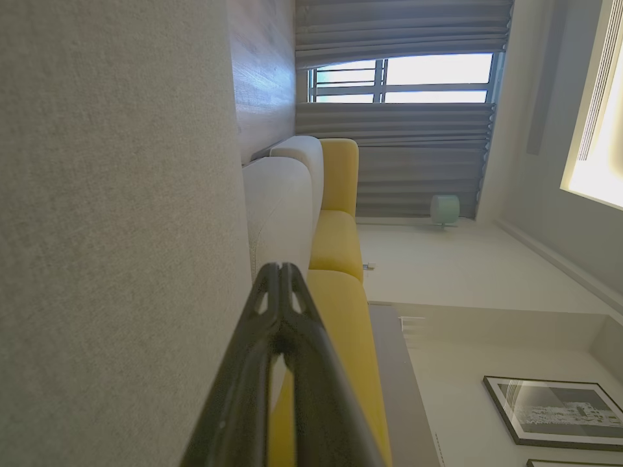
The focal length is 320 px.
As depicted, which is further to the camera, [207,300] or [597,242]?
[597,242]

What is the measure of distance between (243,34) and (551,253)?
2.834 m

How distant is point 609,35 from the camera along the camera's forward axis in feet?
7.630

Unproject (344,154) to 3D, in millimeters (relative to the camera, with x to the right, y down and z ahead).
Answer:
(282, -680, 2818)

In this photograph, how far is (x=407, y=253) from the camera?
2.854 meters

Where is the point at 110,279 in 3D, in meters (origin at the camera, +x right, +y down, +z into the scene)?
(-0.095, 0.022, 0.139)

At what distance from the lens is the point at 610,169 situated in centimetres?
239.8

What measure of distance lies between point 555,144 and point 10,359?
3664mm

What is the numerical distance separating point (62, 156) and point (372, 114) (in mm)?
3756

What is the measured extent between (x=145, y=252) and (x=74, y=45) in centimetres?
9.9

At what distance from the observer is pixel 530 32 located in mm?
3120

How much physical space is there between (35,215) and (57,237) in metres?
0.012

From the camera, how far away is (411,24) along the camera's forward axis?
326.4 centimetres

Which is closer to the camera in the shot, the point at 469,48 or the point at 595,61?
the point at 595,61

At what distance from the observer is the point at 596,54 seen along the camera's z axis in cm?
240.2

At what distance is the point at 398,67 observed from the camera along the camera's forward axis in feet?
11.423

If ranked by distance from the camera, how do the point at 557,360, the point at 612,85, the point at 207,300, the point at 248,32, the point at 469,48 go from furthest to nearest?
the point at 469,48
the point at 612,85
the point at 557,360
the point at 248,32
the point at 207,300

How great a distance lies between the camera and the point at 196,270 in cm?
22.7

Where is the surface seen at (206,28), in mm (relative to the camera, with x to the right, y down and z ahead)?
(-87, -171, 259)

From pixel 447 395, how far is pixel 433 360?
0.907 feet

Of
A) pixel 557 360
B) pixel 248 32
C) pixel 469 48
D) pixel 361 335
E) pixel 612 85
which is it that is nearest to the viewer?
pixel 361 335

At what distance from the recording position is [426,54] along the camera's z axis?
3.370 metres

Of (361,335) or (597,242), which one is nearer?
(361,335)
